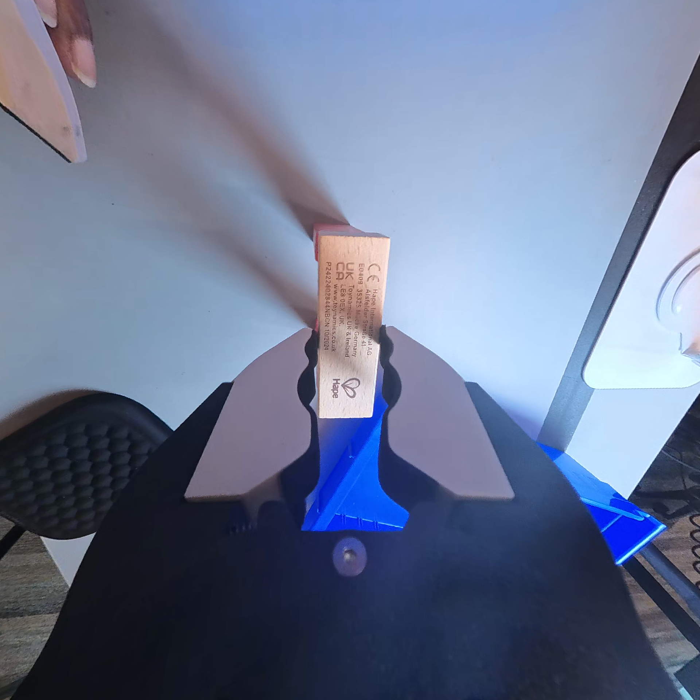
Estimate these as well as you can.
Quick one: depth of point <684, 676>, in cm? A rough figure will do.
Maybe 125 centimetres.
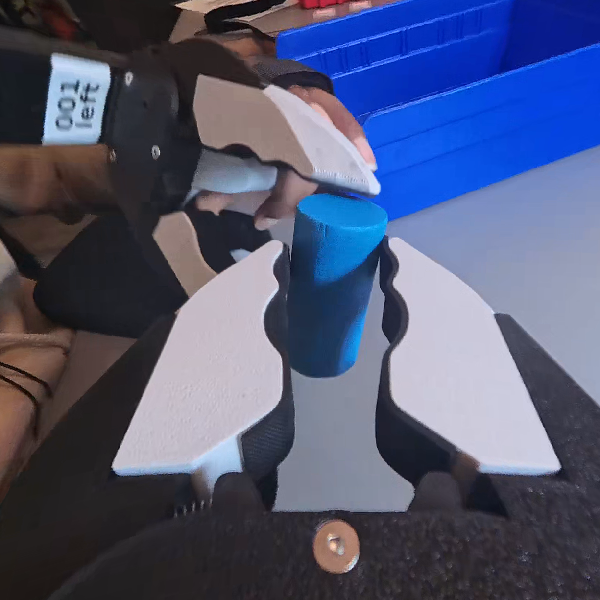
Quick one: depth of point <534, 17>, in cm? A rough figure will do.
Maybe 38 centimetres.
